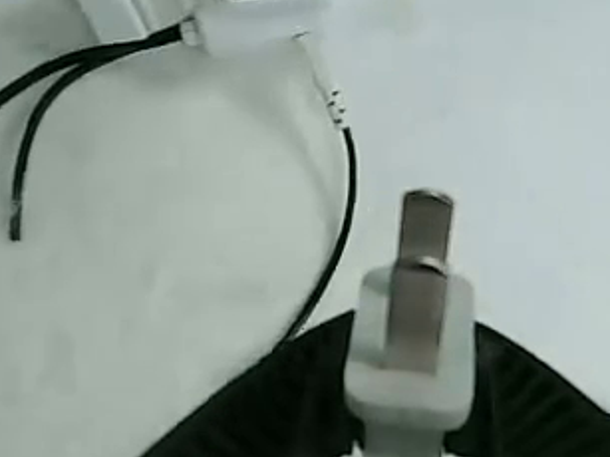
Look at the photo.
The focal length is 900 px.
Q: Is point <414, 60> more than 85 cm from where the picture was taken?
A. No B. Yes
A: A
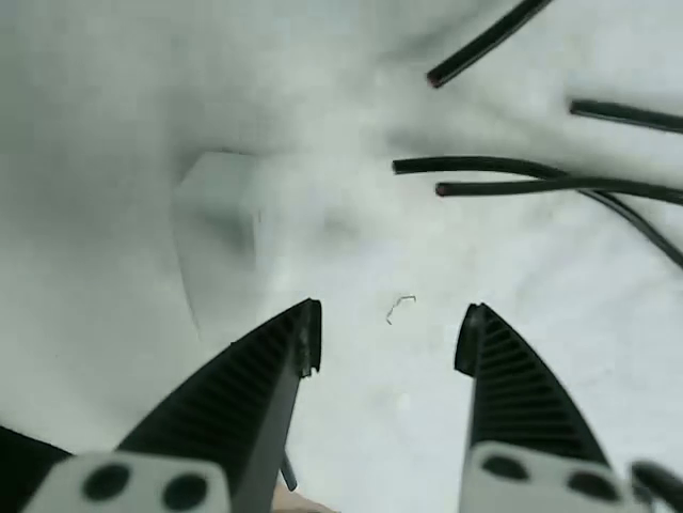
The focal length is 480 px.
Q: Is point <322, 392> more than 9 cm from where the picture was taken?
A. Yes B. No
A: A
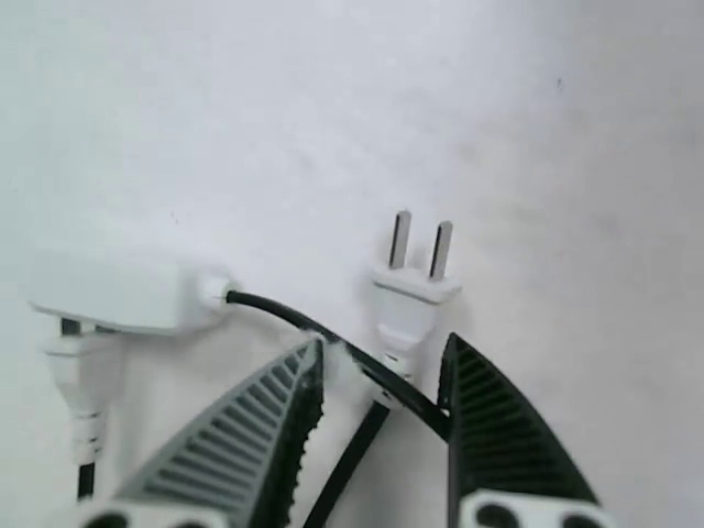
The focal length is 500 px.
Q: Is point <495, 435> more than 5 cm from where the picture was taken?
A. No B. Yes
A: B
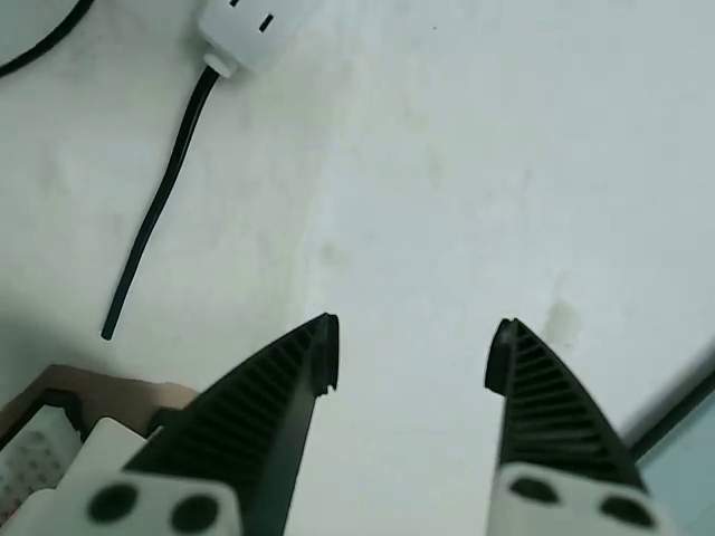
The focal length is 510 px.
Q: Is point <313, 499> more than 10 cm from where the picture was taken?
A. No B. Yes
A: B
